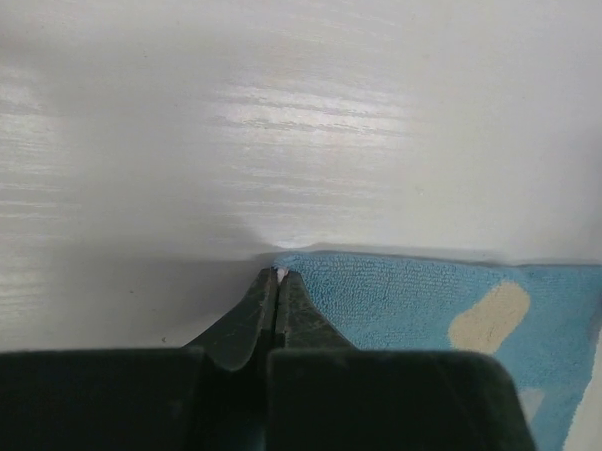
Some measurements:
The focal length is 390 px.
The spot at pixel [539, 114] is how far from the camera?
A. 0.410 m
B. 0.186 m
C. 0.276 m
B

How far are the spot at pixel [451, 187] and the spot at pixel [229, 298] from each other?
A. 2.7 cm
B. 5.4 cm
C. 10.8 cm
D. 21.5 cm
C

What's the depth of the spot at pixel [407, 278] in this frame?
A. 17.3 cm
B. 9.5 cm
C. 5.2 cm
A

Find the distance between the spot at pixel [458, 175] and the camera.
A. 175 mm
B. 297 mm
A

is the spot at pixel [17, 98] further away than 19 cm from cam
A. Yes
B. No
B

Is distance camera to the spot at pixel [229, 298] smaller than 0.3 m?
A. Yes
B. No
A

